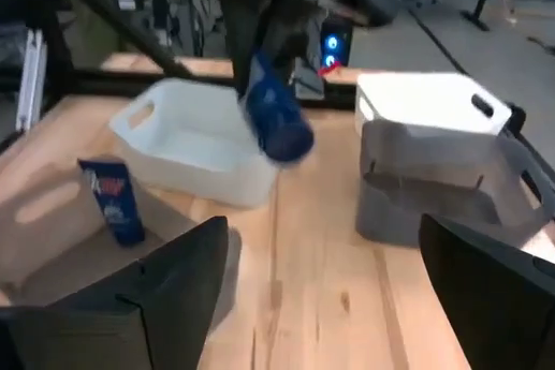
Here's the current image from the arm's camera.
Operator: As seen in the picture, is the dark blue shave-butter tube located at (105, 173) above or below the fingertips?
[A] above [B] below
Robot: [A]
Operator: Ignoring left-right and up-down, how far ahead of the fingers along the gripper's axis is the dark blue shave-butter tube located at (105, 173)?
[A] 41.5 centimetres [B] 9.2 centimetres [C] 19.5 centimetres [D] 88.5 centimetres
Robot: [C]
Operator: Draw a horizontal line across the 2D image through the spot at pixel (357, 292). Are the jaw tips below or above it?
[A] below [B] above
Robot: [B]
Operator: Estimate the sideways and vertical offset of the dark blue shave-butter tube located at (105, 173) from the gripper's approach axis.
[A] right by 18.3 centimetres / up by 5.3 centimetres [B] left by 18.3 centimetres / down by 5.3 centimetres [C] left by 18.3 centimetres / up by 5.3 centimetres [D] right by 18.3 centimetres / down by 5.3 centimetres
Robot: [B]
